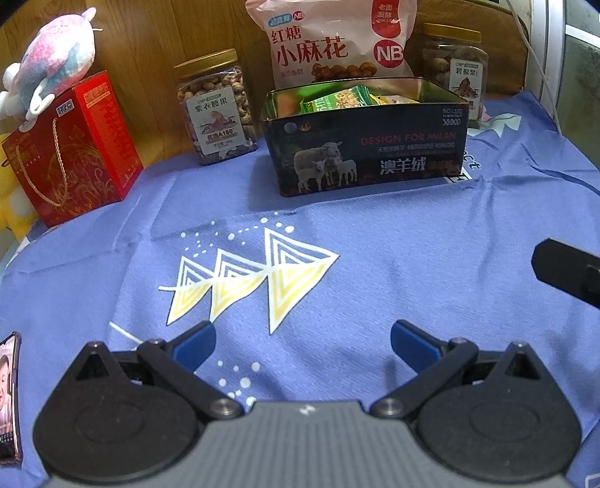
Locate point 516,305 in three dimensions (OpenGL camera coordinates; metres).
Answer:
(0.150, -0.034, -0.156)

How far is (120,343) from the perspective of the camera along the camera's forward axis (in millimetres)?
175

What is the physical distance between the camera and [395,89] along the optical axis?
302 millimetres

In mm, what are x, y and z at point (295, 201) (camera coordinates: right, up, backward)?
(-11, 55, -270)

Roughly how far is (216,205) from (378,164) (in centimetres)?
16.8

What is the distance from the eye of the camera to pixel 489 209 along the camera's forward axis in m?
0.214

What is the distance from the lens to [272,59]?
0.324 meters

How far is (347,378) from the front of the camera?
0.488ft

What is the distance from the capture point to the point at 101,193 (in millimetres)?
328

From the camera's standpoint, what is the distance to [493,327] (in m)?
0.150

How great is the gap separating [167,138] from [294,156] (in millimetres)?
307

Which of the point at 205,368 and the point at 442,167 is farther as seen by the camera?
the point at 442,167

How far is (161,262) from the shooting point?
23.0 centimetres

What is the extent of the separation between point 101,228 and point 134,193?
73mm

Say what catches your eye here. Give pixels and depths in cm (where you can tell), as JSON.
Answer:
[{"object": "pink snack bag", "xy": [330, 41], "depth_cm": 28.1}, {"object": "nut jar", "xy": [216, 107], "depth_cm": 31.1}, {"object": "dark open tin box", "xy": [366, 158], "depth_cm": 24.8}, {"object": "pink plush toy", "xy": [49, 60]}, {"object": "phone", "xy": [9, 398]}, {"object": "red gift box", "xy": [73, 150]}]

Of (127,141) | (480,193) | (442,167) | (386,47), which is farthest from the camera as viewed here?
(127,141)

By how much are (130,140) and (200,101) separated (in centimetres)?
16.5

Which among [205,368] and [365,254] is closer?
[205,368]
